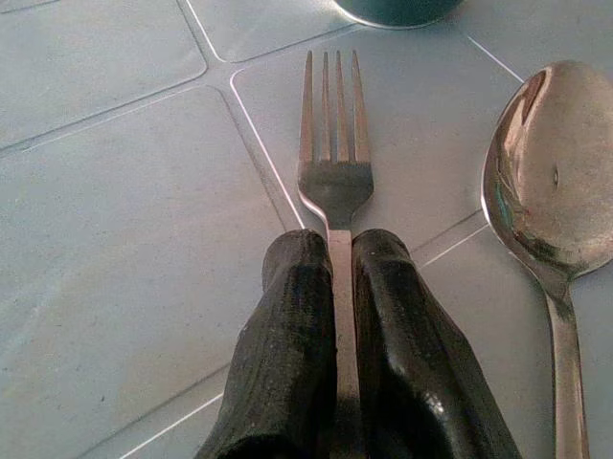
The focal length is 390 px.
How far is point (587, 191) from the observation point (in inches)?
4.25

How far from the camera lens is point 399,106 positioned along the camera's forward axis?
0.455ft

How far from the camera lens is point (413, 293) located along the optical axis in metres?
0.070

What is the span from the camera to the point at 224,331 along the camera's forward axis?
3.71 inches

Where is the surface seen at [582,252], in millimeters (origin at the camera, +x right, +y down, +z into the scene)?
(75, 8, 105)

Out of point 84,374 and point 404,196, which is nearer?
point 84,374

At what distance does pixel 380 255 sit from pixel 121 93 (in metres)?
0.117

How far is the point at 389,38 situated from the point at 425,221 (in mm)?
92

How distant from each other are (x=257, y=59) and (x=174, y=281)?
0.098m

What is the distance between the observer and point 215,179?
12.0 centimetres

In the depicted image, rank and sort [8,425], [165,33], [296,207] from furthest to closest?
[165,33], [296,207], [8,425]

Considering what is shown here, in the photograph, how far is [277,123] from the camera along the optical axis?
0.435ft

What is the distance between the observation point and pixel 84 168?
0.402 feet

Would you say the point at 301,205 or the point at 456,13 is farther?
the point at 456,13

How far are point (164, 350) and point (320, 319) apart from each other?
0.157 ft

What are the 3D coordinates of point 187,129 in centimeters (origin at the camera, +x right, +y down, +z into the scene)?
(-4.1, -3.3, 13.2)

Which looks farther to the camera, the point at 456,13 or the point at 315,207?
the point at 456,13

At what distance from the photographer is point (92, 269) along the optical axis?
103 millimetres

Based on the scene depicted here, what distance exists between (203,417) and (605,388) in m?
0.093

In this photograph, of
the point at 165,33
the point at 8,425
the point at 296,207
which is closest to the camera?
the point at 8,425

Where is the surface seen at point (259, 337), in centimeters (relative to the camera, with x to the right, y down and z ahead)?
(-0.8, 1.9, 6.5)

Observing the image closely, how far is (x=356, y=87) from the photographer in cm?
14.4

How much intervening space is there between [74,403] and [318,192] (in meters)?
0.080
